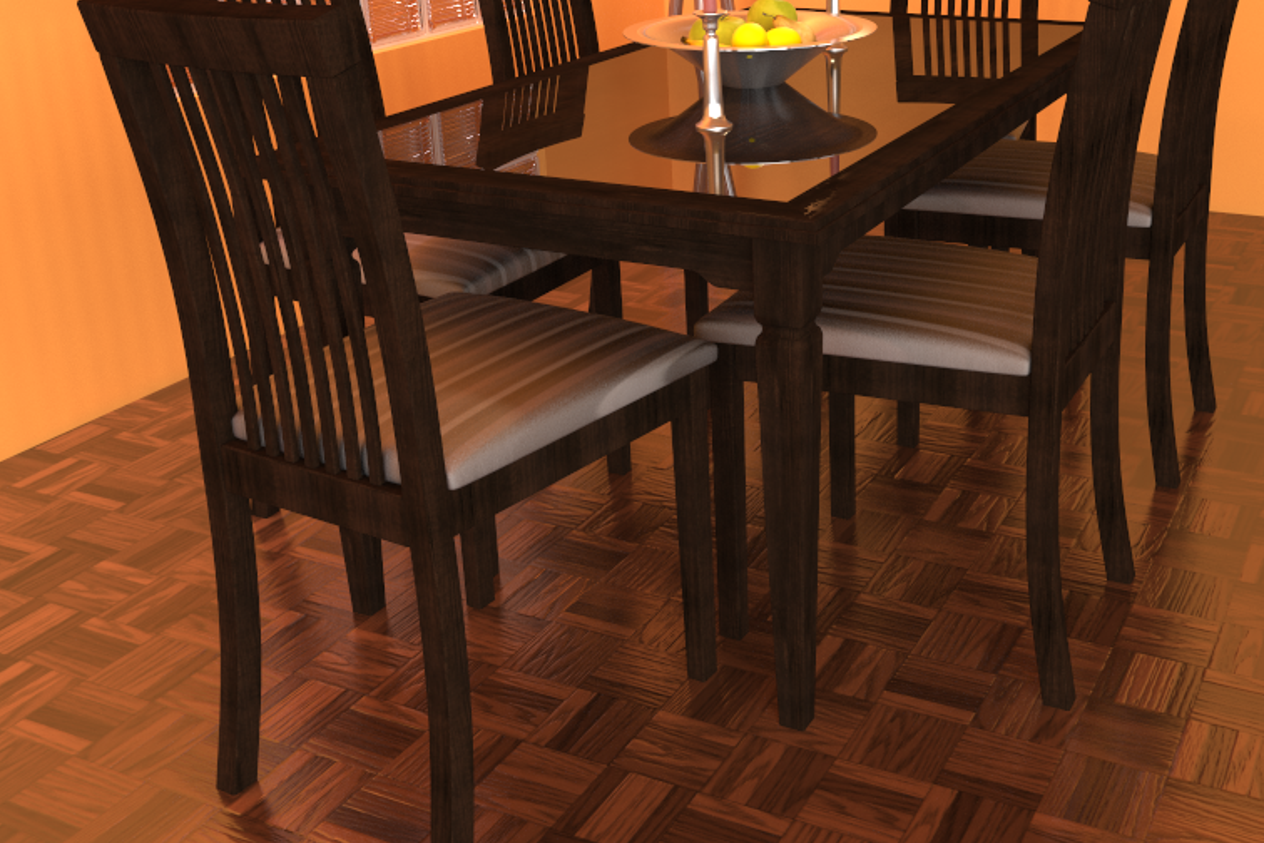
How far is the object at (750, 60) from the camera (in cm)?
198.0
